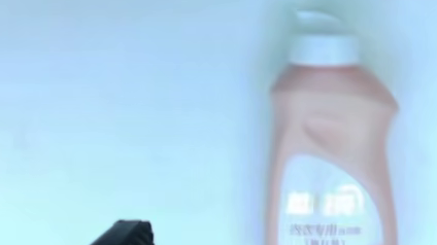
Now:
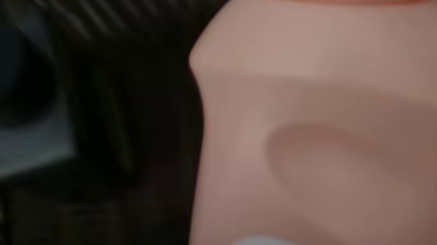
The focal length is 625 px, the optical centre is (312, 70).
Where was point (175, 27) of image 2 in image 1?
out of view
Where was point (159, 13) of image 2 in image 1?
out of view
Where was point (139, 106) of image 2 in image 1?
out of view
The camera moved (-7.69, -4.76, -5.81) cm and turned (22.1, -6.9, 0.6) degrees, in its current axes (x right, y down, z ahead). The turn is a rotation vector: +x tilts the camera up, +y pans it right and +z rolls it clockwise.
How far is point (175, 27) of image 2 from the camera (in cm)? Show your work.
In image 1: out of view, so can't triangulate
Estimated depth ~ 35.4 cm
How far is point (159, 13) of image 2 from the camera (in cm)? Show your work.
In image 1: out of view, so can't triangulate
Estimated depth ~ 34.8 cm
